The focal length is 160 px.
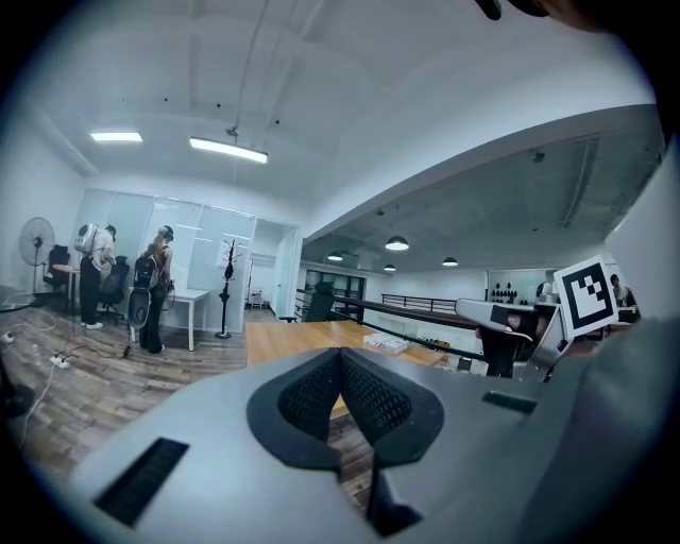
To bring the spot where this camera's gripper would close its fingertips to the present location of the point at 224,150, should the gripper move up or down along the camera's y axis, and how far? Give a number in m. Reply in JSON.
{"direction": "up", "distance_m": 1.863}

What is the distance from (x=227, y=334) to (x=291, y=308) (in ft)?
4.76

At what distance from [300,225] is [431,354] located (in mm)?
3608

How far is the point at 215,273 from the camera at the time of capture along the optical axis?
278.6 cm

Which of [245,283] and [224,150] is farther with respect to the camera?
[245,283]

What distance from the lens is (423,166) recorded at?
123.5cm

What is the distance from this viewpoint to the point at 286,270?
3920mm

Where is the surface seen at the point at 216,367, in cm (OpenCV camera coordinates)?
(-156.0, 121.9, 158.3)

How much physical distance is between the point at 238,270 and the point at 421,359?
3.43 metres

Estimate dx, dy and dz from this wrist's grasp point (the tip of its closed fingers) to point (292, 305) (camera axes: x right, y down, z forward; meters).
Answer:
(-1.062, 0.725, 3.463)

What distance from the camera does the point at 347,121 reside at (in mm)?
2204

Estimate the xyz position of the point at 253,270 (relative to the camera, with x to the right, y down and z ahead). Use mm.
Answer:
(-3280, -45, 5778)

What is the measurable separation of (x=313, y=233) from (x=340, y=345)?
2.73 meters

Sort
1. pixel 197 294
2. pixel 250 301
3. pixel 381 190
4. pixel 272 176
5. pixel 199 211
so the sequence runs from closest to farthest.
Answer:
pixel 381 190 → pixel 197 294 → pixel 199 211 → pixel 272 176 → pixel 250 301

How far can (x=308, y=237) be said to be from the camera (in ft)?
12.04

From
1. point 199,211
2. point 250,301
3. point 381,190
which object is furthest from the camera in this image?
point 250,301

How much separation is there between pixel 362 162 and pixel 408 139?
85.4 cm

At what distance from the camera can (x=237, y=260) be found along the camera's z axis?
3.01 m

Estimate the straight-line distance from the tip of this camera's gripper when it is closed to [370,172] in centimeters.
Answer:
233.9

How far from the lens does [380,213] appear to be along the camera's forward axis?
3.85 meters

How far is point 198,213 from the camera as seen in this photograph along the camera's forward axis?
100.20 inches

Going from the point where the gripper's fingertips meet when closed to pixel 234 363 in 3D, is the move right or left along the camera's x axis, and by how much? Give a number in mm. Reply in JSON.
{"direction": "left", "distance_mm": 1431}

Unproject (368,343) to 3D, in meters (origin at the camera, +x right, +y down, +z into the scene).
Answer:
(0.201, 0.495, 1.041)

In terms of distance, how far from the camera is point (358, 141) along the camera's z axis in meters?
2.31

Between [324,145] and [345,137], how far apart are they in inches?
17.51

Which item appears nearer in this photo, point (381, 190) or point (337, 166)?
point (381, 190)

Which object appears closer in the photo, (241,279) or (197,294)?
(197,294)
